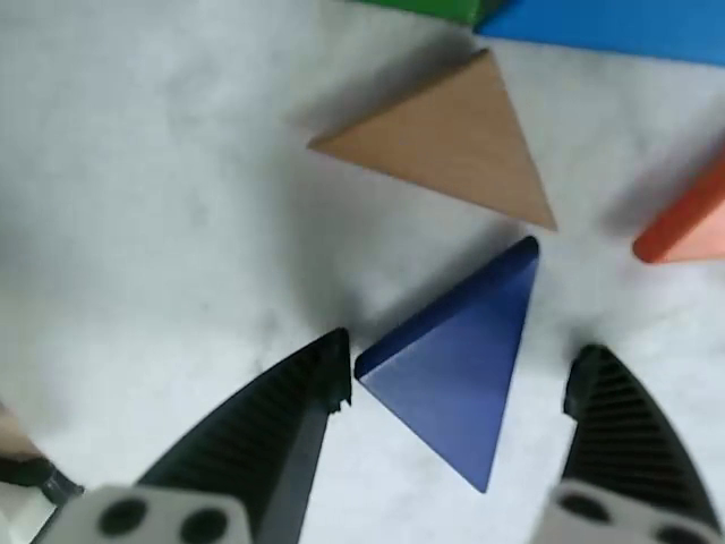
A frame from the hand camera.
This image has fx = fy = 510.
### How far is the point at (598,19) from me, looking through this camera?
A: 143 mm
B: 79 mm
B

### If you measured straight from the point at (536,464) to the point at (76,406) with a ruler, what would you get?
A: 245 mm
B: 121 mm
B

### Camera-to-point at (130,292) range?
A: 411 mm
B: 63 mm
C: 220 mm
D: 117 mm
D

